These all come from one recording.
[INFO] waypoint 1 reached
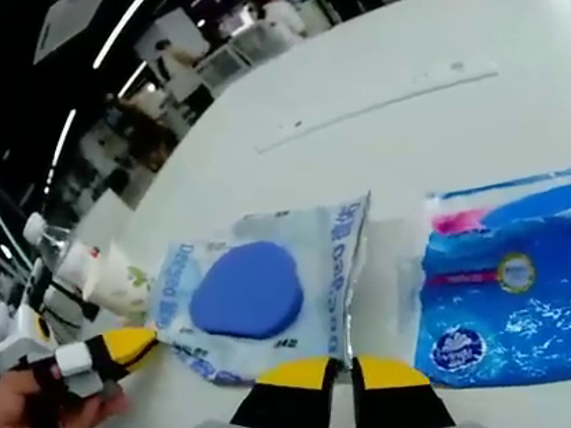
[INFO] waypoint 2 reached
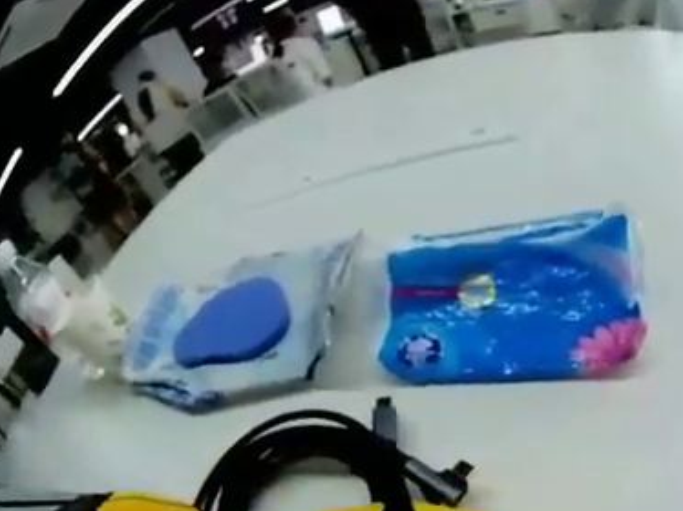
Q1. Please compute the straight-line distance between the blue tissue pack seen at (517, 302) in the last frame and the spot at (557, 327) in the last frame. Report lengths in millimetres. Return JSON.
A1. {"result_mm": 26}

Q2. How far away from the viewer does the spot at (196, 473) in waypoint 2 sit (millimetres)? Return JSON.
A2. {"result_mm": 187}

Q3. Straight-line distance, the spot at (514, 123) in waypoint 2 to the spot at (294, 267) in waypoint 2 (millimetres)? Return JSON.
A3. {"result_mm": 262}

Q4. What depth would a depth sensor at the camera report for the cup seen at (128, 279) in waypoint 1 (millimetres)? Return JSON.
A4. {"result_mm": 244}

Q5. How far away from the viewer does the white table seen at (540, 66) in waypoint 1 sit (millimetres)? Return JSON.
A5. {"result_mm": 162}

